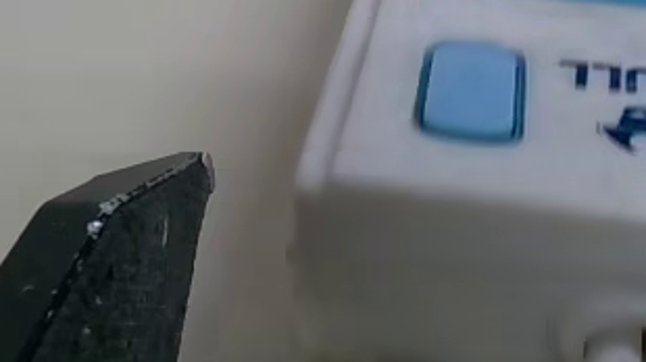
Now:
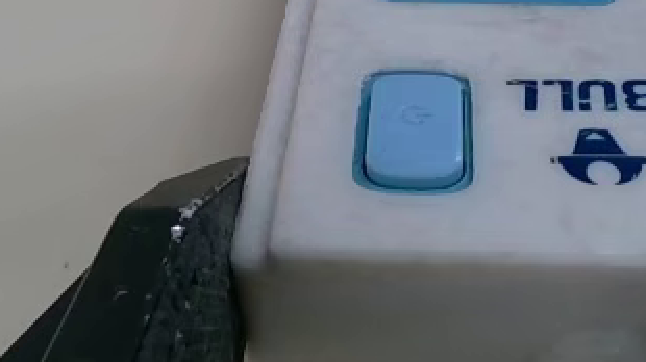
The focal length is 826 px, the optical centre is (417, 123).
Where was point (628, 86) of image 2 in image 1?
moved
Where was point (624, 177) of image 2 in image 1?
moved
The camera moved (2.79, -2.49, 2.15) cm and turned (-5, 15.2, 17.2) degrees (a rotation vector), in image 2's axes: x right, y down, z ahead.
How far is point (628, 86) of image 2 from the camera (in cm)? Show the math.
Same point in image 1: it moved, so can't triangulate
Depth by eye: about 9.6 cm
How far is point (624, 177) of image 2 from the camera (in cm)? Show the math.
Same point in image 1: it moved, so can't triangulate
Depth by eye: about 8.6 cm
